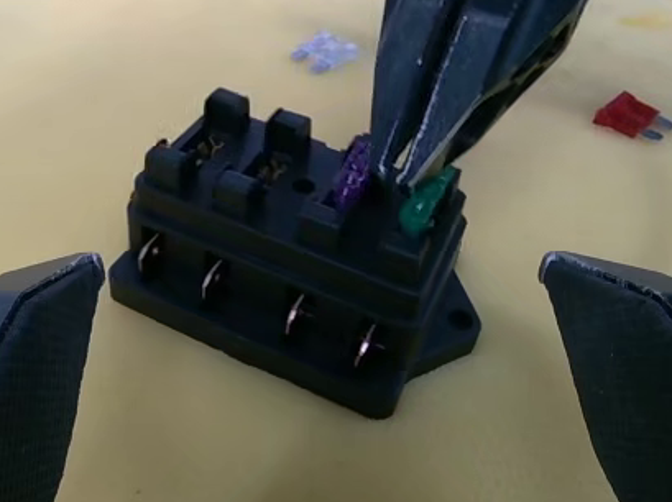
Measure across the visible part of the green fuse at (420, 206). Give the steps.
Actual size ≈ 1.2 cm
Edge pixels: (408, 233), (435, 176)
Size in the image = √((435 - 408)² + (233 - 176)²) = 63 px
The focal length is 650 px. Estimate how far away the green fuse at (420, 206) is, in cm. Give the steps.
Depth = focal length × actual size / size in the image = 650 × 1.2 / 63 = 12.4 cm
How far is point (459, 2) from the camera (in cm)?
10.9
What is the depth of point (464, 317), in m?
0.136
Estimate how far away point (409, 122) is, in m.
0.113
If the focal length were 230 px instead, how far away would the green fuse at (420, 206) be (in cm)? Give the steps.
Depth = focal length × actual size / size in the image = 230 × 1.2 / 63 = 4.4 cm
